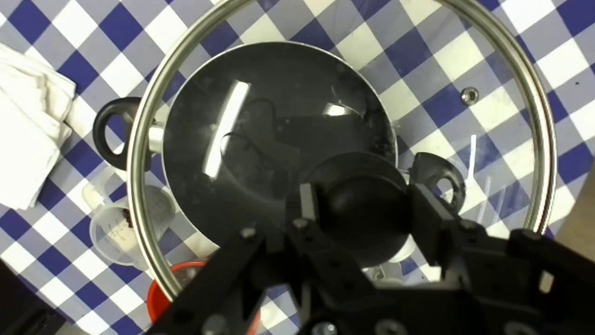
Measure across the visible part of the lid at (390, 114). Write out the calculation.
Real size ≈ 24.0 cm
Edges: (128, 161), (542, 87)
Apparent size = √((542 - 128)² + (161 - 87)²) = 421 px
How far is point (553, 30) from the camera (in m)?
0.39
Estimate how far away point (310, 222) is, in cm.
12.7
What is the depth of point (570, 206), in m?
0.45
